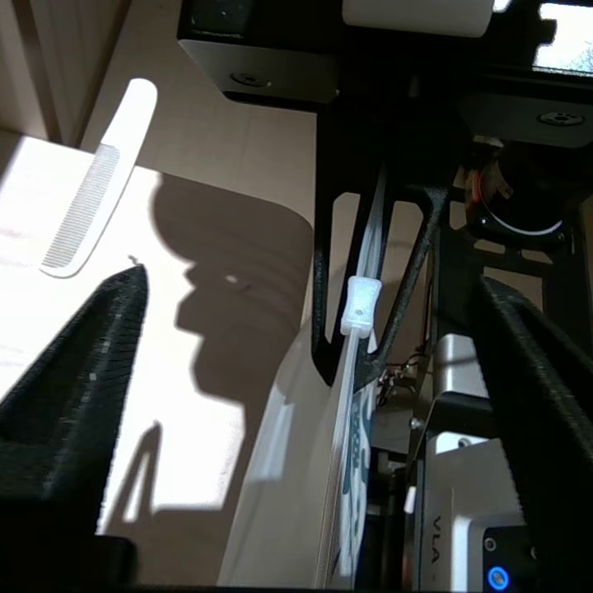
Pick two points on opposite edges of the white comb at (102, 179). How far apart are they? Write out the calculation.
Real span ≈ 2.8 cm
Opposite edges: (86, 172), (125, 190)
Span in pixels = √((125 - 86)² + (190 - 172)²) = 43 px
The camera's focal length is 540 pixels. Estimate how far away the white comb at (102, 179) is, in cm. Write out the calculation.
Distance = focal length · real span / span in pixels = 540 · 2.8 / 43 = 35.2 cm
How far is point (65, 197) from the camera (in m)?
0.342
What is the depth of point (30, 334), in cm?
30.4
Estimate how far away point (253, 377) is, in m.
0.321
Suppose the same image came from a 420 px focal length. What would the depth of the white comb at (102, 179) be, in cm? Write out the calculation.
Distance = focal length · real span / span in pixels = 420 · 2.8 / 43 = 27.3 cm
